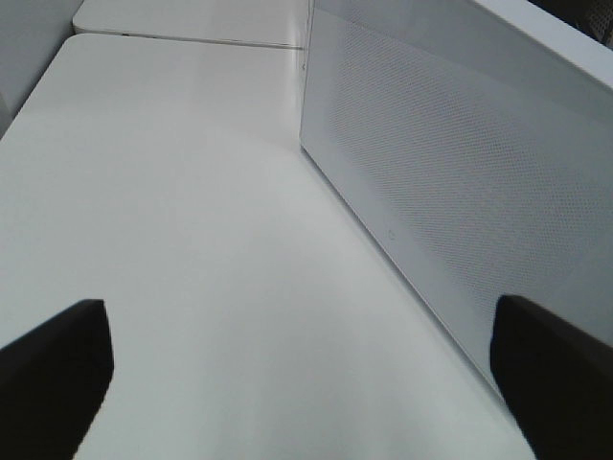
<question>What's the distance between the white table at [192, 239] and the point at [127, 113] (cm)? Answer in a sentence.</question>
<answer>Measured in 3D, the distance from the white table at [192, 239] to the point at [127, 113] is 21.2 cm.</answer>
<question>What's the distance between the point at [54, 241] and the point at [179, 49] (cm)? Answer in a sentence.</question>
<answer>Measured in 3D, the distance from the point at [54, 241] to the point at [179, 49] is 34.5 cm.</answer>
<question>What's the distance between the point at [226, 141] and the point at [452, 93] (cm)? Answer in a sentence.</question>
<answer>Measured in 3D, the distance from the point at [226, 141] to the point at [452, 93] is 29.9 cm.</answer>
<question>What's the distance between the point at [170, 268] and the point at [116, 80] (cm)? Answer in a sentence.</question>
<answer>Measured in 3D, the distance from the point at [170, 268] to the point at [116, 80] is 31.0 cm.</answer>
<question>Does the gap between the lens and the white table at [192, 239] exceed 19 cm?</question>
<answer>yes</answer>
<question>Depth of the point at [170, 268] from the viewer (cm)? Answer in a sentence.</question>
<answer>Relative to the camera, the point at [170, 268] sits at a depth of 42.6 cm.</answer>
